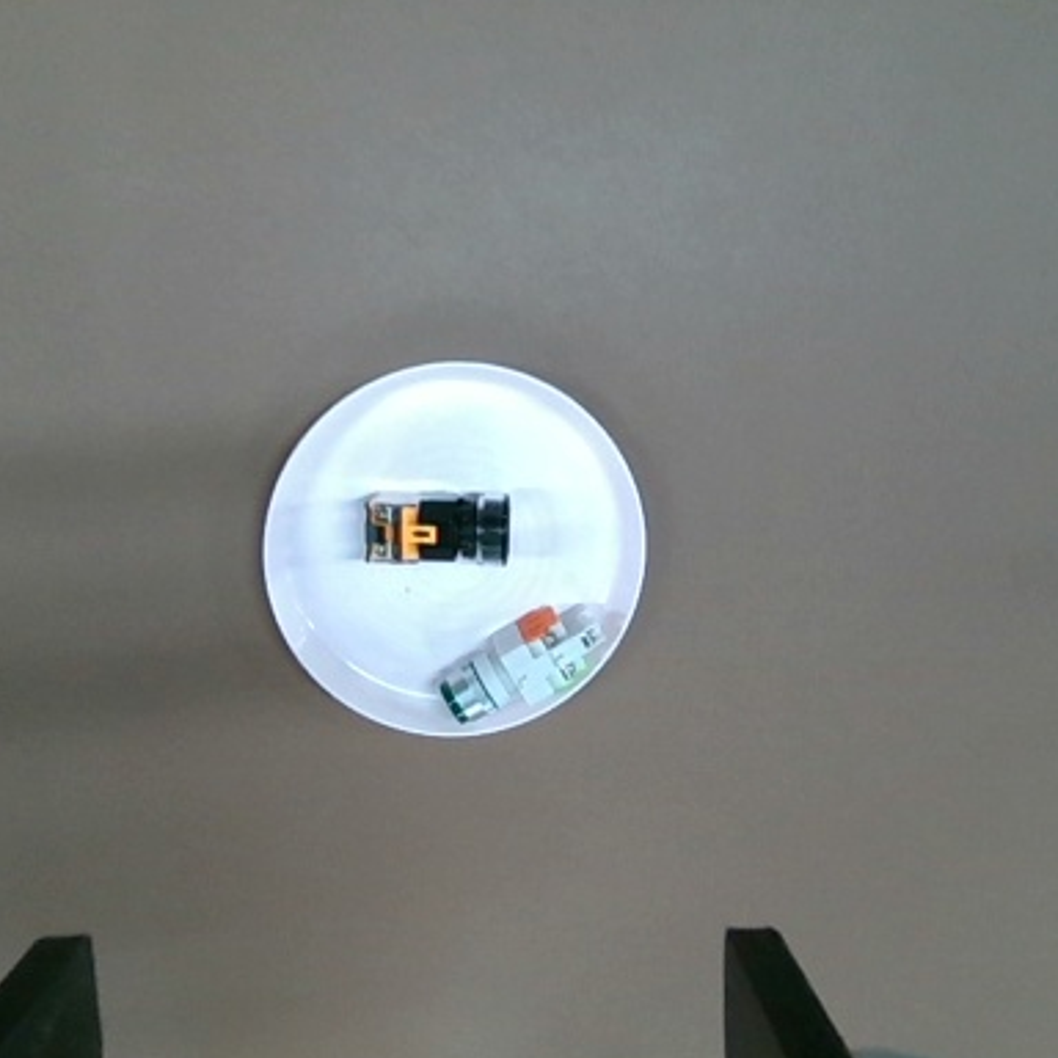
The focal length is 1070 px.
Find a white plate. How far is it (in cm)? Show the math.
Location: (378, 629)
Edges: (265, 549), (643, 549)
Apparent size = 643 − 265 = 378 px
Real size ≈ 18.3 cm
Depth = focal length × real size ÷ apparent size = 1070 × 18.3 ÷ 378 = 51.8 cm
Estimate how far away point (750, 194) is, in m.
0.506
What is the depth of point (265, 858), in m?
0.557
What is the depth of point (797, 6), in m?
0.488
